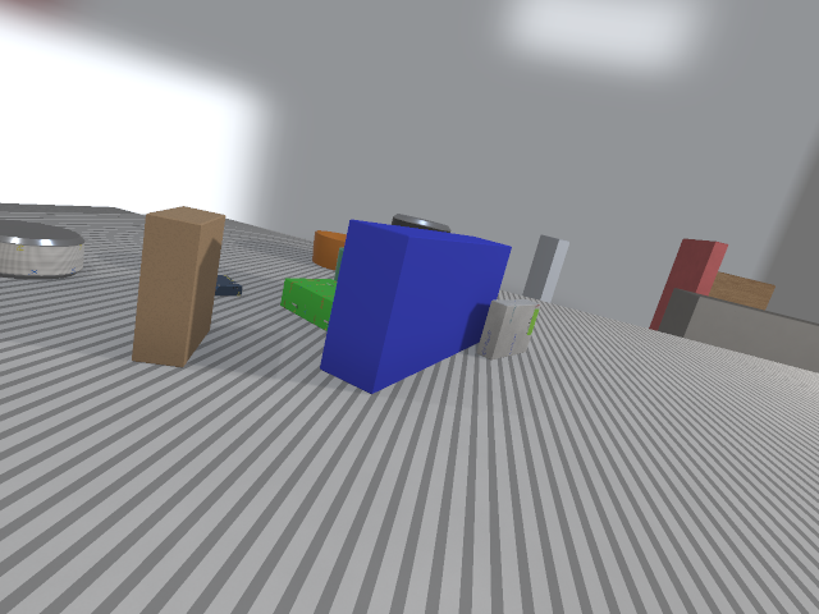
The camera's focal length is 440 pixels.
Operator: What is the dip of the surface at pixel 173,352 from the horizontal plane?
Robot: 90 degrees.
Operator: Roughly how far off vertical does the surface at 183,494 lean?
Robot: 90 degrees.
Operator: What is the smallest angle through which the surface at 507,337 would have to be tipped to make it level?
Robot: 90 degrees.
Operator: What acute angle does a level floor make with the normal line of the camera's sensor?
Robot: 13 degrees.
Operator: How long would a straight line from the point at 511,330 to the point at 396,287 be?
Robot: 0.215 m.
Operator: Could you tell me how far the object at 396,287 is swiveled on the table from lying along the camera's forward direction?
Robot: 26 degrees.
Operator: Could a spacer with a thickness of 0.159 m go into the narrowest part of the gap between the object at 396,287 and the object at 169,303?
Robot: Nope.
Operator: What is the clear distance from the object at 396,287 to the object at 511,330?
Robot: 0.012 m.
